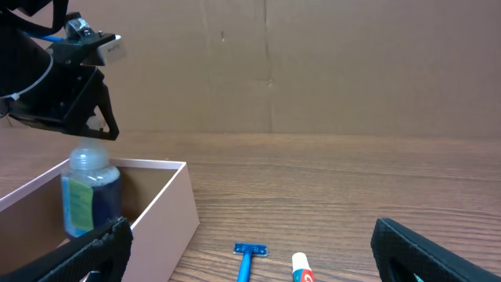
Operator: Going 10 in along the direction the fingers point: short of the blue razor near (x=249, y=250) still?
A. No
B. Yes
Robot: A
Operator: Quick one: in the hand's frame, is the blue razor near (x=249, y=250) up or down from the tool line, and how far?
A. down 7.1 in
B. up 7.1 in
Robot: A
